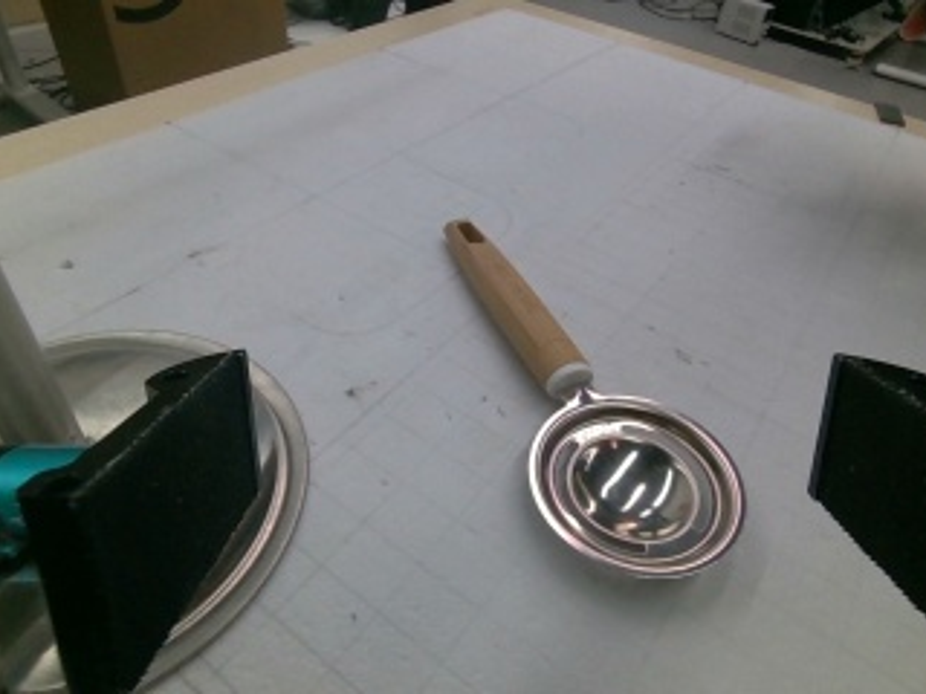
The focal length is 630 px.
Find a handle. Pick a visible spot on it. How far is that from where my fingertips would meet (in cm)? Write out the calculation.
Where the fingertips would meet: pixel (525, 388), depth ≈ 11.4 cm
Handle: pixel (551, 354), depth ≈ 24.6 cm
Forward = object depth - fingertip depth = 24.6 - 11.4 = 13.2 cm
Right of the fingertips ≈ 2.1 cm
Down from the fingertips ≈ -0.5 cm
Straight-line distance = √(forward² + right² + down²) = √(13.2² + 2.1² + (-0.5)²) = 13.4 cm
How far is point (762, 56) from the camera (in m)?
2.832
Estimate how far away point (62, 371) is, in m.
0.230
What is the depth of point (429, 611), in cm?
18.8
